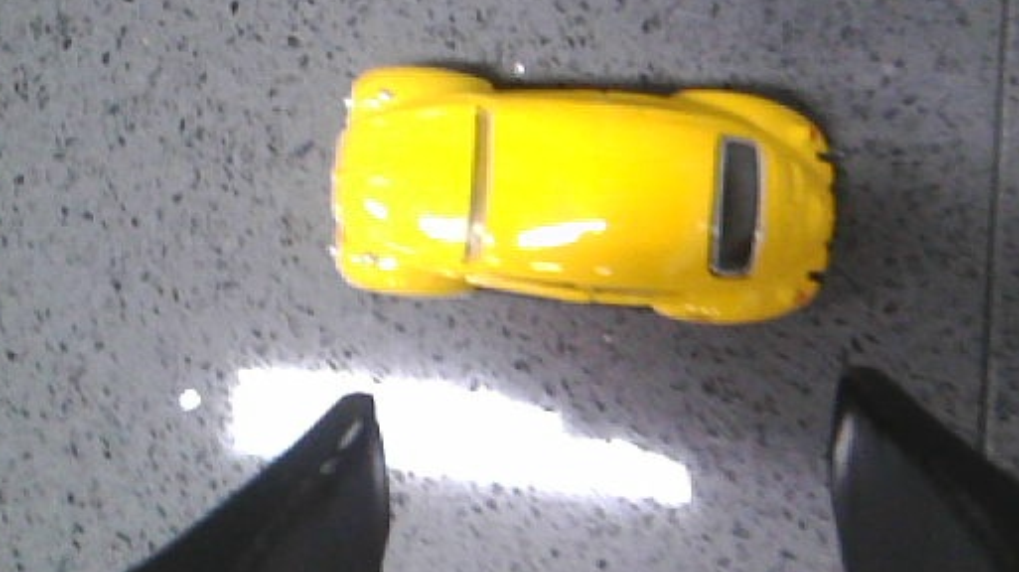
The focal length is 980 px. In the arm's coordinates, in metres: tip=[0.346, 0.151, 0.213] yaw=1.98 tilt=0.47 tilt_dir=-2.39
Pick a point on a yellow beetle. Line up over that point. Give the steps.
Yellow beetle: pixel (682, 205)
Going straight down, the gripper lands at: (697, 367)
Error right in the image ~ 0.001 m
Error up in the image ~ 0.033 m
Image right, in the arm's axes = (cos(yaw), sin(yaw)) = (cos(1.98), sin(1.98)) = (-0.398, 0.917)
Image up, in the arm's axes = (-sin(yaw), cos(yaw)) = (-0.917, -0.398)
Move = error right * image right + error up * image up = 0.001 * (-0.398, 0.917) + 0.033 * (-0.917, -0.398) = (-0.031, -0.012) m
Target = tip + move = (0.346, 0.151) + (-0.031, -0.012) = (0.315, 0.139) m
Distance to move = sqrt((-0.031)**2 + (-0.012)**2) = 0.033 m
Lined up before the move (within 0.02 m)? 0.033 >= 0.02, so no
